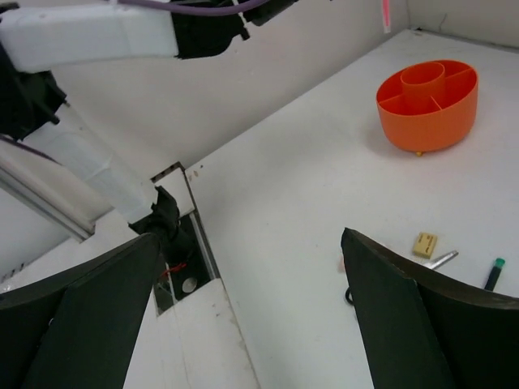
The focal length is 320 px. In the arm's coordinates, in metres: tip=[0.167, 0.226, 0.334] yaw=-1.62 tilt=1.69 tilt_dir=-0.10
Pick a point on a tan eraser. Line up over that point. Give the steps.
Tan eraser: pixel (423, 243)
Going straight down, the gripper lands: below the image
Error right in the image ≈ 0.117 m
Error up in the image ≈ 0.176 m
Image right, in the arm's axes = (cos(yaw), sin(yaw)) = (cos(-1.62), sin(-1.62)) = (-0.049, -0.999)
Image up, in the arm's axes = (-sin(yaw), cos(yaw)) = (0.999, -0.049)
Move = error right · image right + error up · image up = 0.117 · (-0.049, -0.999) + 0.176 · (0.999, -0.049) = (0.170, -0.126) m
Target = tip + move = (0.167, 0.226) + (0.170, -0.126) = (0.337, 0.100) m
Distance to move = √(0.170² + (-0.126)²) = 0.212 m
Already lined up (within 0.02 m)? 0.212 ≥ 0.02, so no
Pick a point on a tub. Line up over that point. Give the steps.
Tub: pixel (422, 130)
Going straight down, the gripper lands: below the image
Error right in the image ≈ 0.176 m
Error up in the image ≈ 0.333 m
Image right, in the arm's axes = (cos(yaw), sin(yaw)) = (cos(-1.62), sin(-1.62)) = (-0.049, -0.999)
Image up, in the arm's axes = (-sin(yaw), cos(yaw)) = (0.999, -0.049)
Move = error right · image right + error up · image up = 0.176 · (-0.049, -0.999) + 0.333 · (0.999, -0.049) = (0.324, -0.192) m
Target = tip + move = (0.167, 0.226) + (0.324, -0.192) = (0.491, 0.034) m
Distance to move = √(0.324² + (-0.192)²) = 0.377 m
Already lined up (within 0.02 m)? 0.377 ≥ 0.02, so no
